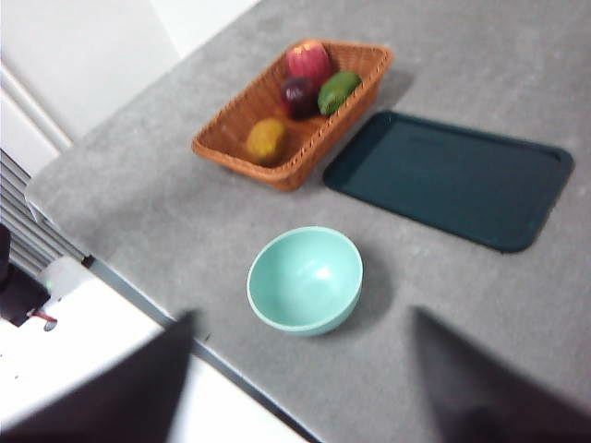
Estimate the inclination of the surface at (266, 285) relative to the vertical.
35 degrees
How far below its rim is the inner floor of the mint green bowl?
51 mm
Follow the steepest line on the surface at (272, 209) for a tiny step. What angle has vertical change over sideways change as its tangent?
0 degrees
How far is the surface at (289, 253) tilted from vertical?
29 degrees
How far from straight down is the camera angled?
42 degrees
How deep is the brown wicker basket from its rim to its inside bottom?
52 mm
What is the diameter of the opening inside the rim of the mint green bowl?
111 mm
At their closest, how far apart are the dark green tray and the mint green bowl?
87 mm
